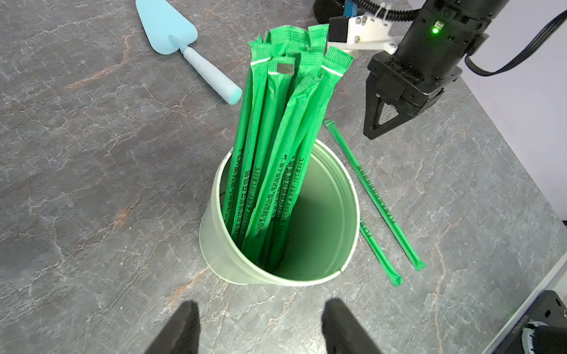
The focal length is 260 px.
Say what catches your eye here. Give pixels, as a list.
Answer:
- storage container (224,251)

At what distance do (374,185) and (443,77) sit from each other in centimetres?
18.5

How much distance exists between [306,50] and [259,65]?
0.033 m

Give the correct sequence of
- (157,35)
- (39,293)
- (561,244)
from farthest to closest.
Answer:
(561,244) → (157,35) → (39,293)

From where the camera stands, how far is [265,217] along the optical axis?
0.192 meters

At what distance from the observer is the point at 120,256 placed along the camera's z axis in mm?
263

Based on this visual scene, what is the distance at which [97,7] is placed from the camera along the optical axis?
1.110ft

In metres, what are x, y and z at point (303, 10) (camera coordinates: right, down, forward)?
(0.036, -0.293, 0.487)

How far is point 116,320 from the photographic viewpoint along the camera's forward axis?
24.6 cm

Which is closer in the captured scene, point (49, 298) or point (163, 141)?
point (49, 298)

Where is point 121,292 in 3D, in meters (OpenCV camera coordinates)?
(-0.164, 0.110, 0.254)

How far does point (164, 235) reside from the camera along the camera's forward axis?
28.5cm

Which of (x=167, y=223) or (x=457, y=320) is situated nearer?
(x=167, y=223)

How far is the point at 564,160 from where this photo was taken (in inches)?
21.73

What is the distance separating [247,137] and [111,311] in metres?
0.224

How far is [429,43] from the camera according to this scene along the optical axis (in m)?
0.239

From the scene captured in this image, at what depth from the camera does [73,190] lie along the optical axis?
26.4 centimetres

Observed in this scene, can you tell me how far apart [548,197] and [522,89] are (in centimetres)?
21.5
